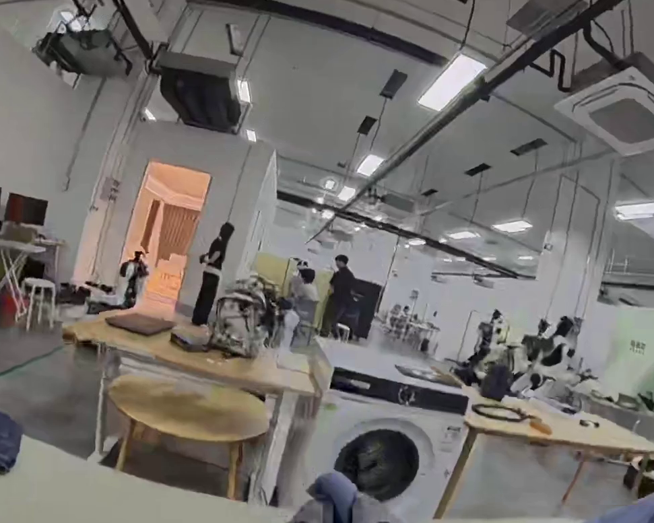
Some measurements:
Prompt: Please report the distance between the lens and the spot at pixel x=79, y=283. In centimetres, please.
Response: approximately 506.0 centimetres

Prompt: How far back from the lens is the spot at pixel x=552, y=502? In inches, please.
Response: approximately 88.1 inches

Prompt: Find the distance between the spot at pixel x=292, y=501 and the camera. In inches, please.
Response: approximately 50.9 inches

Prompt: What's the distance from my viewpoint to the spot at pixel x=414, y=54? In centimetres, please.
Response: approximately 365.4 centimetres

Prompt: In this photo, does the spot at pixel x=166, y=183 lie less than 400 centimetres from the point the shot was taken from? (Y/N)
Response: N

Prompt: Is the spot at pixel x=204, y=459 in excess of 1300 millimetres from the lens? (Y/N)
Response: Y

